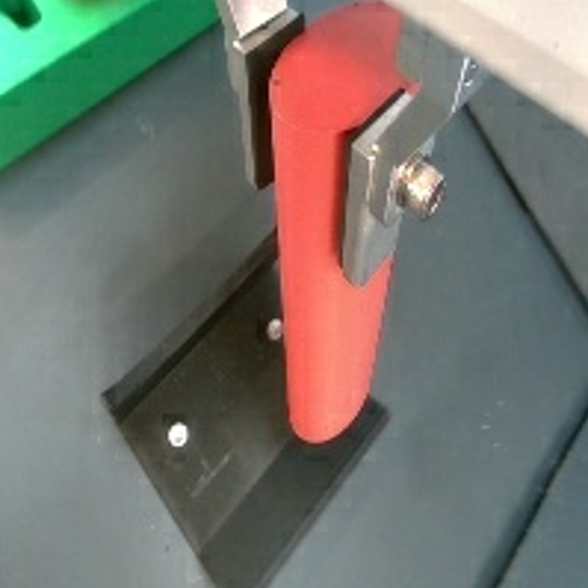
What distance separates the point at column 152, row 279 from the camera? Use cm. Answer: 28.7 centimeters
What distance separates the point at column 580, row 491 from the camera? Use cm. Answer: 32.5 centimeters
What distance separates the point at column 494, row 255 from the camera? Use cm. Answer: 37.1 centimeters
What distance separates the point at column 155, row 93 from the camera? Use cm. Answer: 31.3 centimeters
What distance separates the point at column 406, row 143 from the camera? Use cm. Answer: 10.6 centimeters
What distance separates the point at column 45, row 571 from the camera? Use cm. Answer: 24.0 centimeters
